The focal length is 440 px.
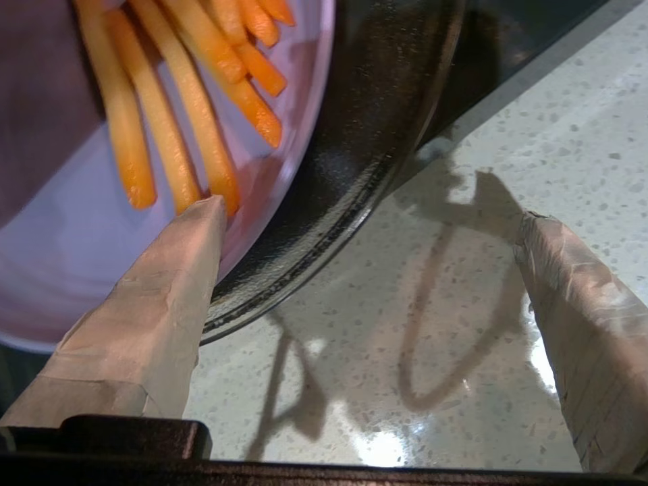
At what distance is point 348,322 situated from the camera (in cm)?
20.0

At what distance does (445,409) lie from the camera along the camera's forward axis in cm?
18.8

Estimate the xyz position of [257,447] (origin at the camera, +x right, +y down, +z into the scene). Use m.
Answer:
(-0.033, 0.101, 0.214)

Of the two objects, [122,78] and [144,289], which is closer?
[144,289]

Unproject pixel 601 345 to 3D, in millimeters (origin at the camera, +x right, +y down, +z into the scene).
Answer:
(52, 19, 80)

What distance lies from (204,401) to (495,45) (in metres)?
0.203

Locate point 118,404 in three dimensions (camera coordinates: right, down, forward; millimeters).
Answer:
(-31, 25, 66)

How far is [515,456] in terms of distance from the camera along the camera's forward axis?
17.9 centimetres

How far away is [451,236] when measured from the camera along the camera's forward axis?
0.186m

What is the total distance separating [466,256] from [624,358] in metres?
0.111

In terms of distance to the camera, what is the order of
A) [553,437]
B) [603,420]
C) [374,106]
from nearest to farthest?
[603,420], [374,106], [553,437]

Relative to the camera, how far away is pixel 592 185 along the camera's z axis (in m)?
0.169

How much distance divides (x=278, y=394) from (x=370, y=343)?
5.3cm

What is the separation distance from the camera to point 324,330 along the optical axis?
20.3 cm

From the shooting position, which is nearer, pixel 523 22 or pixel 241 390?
pixel 523 22

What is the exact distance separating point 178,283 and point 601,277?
0.089 metres

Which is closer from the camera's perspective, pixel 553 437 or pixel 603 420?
pixel 603 420

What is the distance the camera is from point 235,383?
21.6 cm

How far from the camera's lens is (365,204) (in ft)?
0.432

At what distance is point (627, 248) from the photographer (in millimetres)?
166

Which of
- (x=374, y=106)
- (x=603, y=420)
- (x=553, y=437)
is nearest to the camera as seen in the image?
(x=603, y=420)

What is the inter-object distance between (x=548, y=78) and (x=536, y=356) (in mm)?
114

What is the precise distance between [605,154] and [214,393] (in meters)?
0.207
